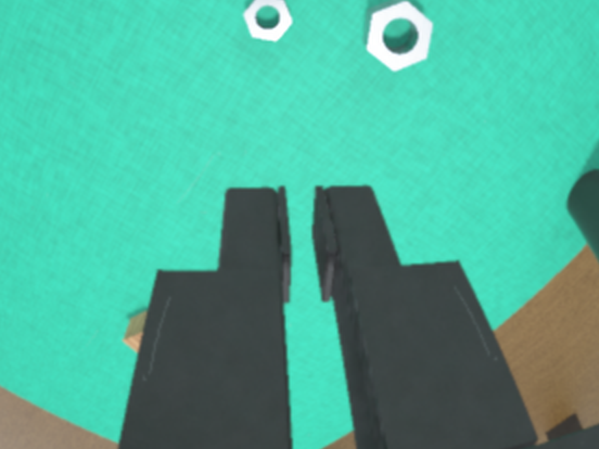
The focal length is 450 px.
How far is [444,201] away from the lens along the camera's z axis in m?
0.347

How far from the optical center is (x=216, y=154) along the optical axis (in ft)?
1.039

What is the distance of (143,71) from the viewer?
278mm

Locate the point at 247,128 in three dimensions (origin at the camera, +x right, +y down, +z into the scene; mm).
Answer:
(-36, -66, 306)

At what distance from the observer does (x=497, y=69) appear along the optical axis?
0.285 metres

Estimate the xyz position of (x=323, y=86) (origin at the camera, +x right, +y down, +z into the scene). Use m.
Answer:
(0.017, -0.092, 0.290)

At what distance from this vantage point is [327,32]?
0.880ft

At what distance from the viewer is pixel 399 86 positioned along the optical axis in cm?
29.1

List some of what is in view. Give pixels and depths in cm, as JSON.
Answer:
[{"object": "nut", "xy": [264, 28], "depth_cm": 25.8}]

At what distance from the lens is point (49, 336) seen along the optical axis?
443mm

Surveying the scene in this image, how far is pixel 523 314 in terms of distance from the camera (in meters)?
1.722
